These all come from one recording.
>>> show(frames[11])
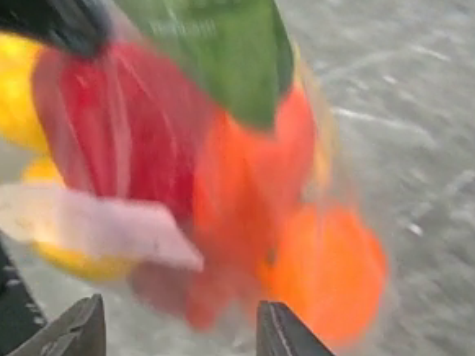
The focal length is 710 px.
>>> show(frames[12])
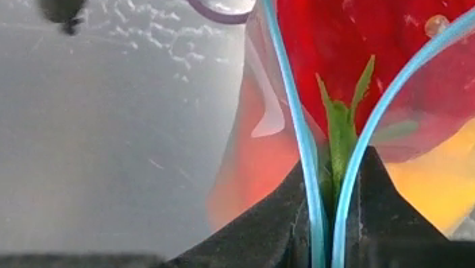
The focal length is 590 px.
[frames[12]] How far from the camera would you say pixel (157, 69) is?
47.3 cm.
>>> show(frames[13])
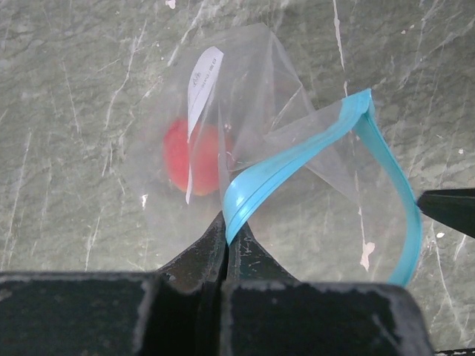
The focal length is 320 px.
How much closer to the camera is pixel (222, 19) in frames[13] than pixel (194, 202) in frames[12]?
11.1 cm.
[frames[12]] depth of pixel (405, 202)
9.8 cm.
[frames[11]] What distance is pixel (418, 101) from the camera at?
55.2 cm.
